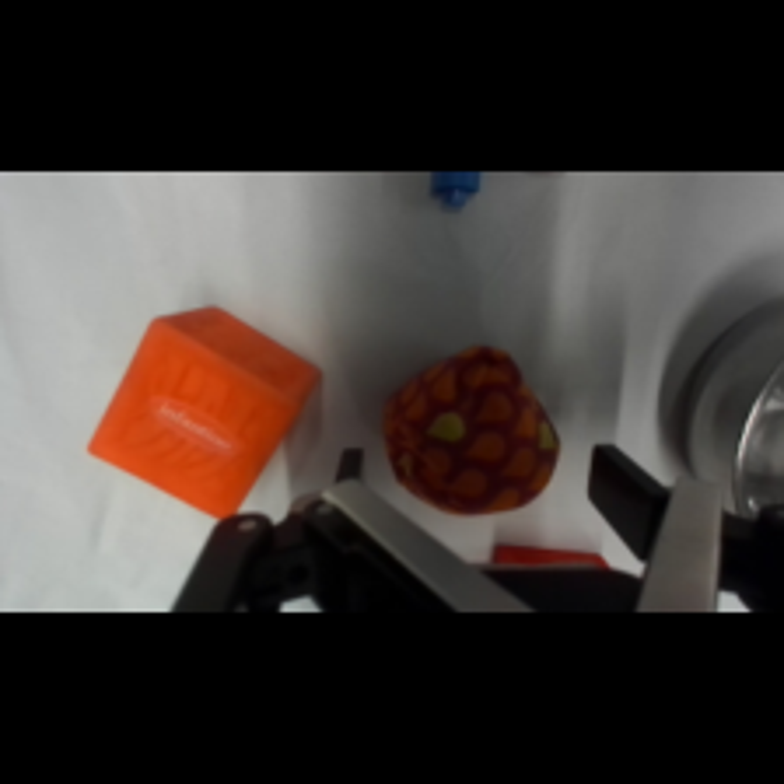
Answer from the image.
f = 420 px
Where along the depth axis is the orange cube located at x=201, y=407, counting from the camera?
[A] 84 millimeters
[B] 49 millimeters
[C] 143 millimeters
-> [C]
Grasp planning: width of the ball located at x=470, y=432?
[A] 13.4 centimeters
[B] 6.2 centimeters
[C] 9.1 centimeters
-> [B]
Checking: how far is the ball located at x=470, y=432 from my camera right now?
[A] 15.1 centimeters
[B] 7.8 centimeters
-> [A]
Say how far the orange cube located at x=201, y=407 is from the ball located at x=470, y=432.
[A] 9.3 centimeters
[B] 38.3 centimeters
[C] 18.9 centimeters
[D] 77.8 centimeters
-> [A]
